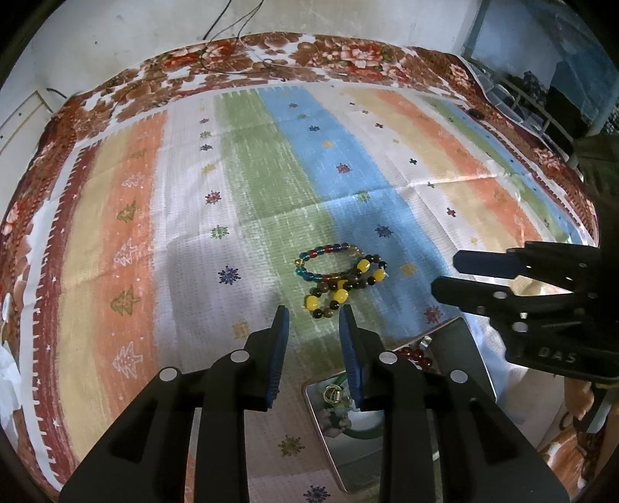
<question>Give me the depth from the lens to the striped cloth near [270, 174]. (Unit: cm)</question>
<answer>31.4</answer>
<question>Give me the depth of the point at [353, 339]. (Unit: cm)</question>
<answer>9.0</answer>
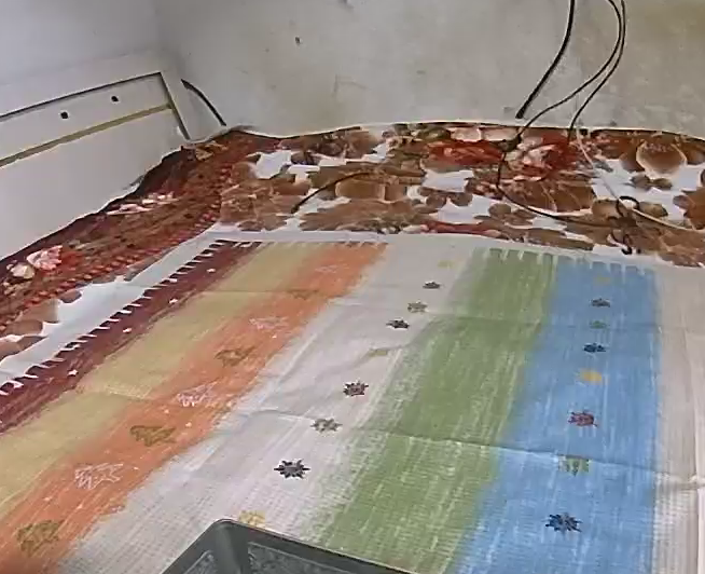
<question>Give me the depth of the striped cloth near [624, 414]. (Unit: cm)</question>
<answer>47.8</answer>
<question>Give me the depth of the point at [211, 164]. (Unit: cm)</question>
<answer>128.6</answer>
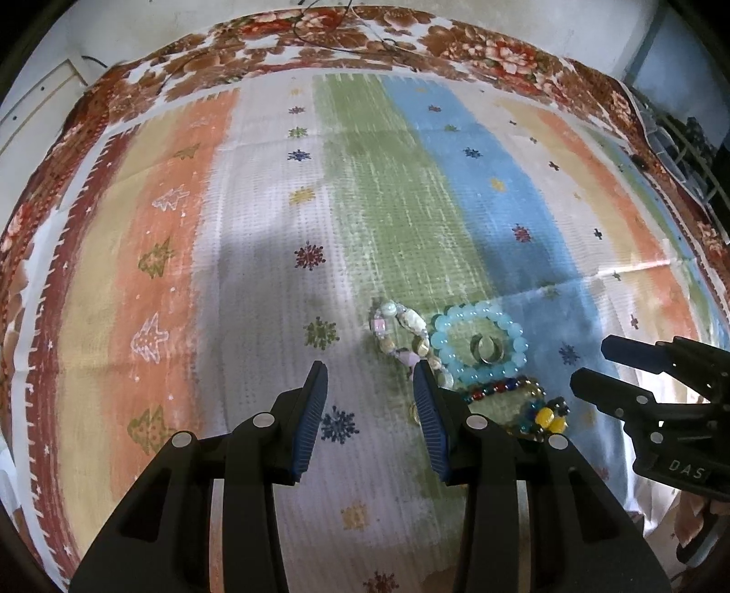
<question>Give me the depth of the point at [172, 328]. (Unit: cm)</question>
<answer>16.2</answer>
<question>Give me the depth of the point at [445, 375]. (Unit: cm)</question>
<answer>16.9</answer>
